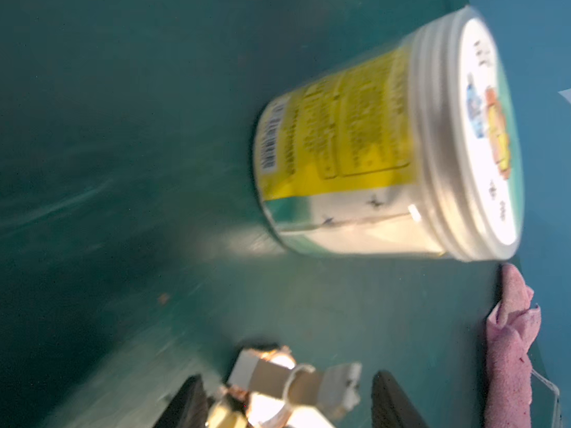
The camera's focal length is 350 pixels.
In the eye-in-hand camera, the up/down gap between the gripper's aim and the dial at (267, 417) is two inches down.
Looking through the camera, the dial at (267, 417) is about five inches away.
